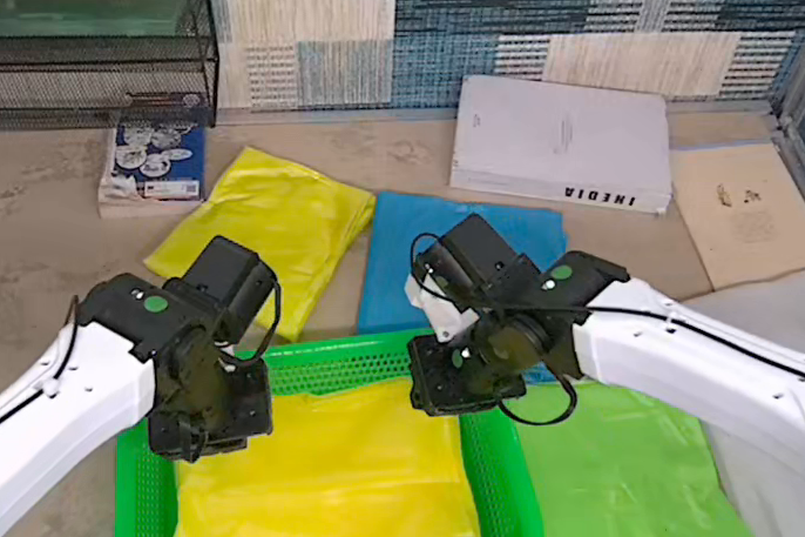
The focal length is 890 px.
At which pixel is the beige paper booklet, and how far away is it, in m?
(746, 214), 1.119 m
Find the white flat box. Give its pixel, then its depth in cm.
(593, 147), 114.7 cm
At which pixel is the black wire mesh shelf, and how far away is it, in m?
(121, 26), 0.956 m
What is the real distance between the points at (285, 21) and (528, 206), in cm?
38.9
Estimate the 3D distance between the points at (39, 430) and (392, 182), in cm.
72.5
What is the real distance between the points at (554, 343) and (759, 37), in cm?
77.3
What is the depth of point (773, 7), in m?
1.150
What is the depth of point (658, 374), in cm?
56.4
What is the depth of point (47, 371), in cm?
52.6
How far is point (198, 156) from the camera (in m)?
1.160
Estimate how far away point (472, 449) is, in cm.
91.4
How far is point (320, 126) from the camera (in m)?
1.229
